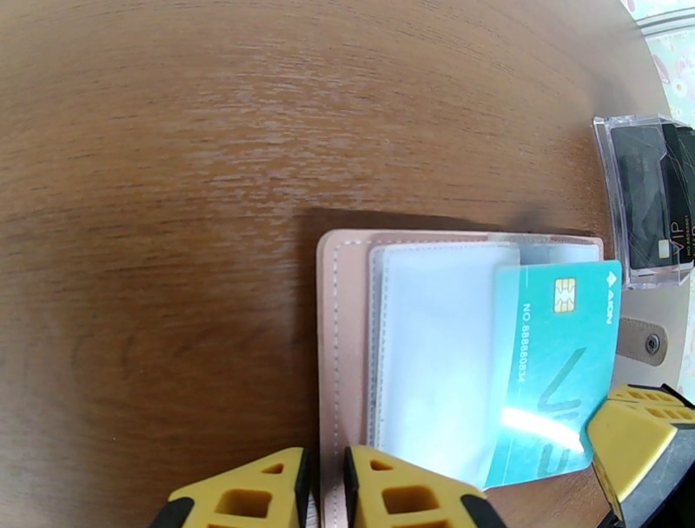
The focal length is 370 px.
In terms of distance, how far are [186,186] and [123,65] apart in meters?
0.036

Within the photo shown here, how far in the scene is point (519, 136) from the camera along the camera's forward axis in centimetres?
11.7

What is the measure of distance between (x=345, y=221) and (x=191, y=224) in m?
0.037

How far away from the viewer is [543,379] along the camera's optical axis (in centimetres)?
9.6

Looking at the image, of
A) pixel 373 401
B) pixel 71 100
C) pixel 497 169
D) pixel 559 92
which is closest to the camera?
pixel 71 100

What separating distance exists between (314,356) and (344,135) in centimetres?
5.6

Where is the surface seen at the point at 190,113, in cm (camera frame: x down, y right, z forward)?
(-3.7, -3.2, 7.3)

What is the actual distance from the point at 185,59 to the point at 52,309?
0.066m

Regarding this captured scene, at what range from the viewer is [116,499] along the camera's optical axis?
0.068m

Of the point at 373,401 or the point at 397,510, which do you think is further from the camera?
the point at 373,401

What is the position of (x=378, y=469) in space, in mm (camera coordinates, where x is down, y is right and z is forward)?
(44, 10, 73)

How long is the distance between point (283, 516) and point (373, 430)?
0.041m

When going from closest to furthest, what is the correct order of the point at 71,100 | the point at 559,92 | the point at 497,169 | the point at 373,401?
the point at 71,100, the point at 373,401, the point at 497,169, the point at 559,92

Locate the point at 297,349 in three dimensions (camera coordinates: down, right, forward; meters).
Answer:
(0.018, -0.008, 0.086)

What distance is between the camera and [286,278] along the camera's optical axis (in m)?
0.084

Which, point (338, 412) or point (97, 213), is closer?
point (97, 213)

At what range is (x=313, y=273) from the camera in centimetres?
8.7

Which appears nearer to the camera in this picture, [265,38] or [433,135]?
[265,38]

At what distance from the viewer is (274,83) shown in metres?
0.080

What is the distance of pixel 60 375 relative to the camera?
0.063m

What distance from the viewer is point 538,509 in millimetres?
145

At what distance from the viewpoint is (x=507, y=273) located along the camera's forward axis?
9.5 cm

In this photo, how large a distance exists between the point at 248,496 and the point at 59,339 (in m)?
0.054
